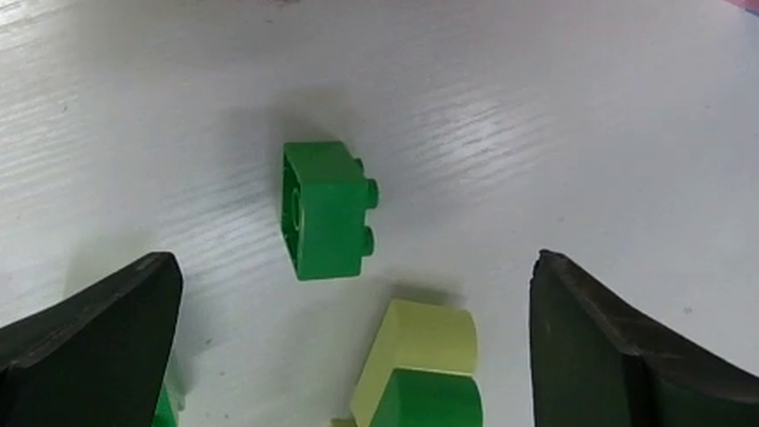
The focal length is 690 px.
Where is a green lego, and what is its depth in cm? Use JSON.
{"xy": [330, 193], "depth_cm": 19.0}
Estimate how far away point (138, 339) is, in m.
0.126
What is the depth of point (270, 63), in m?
0.202
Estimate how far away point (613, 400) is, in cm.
8.5
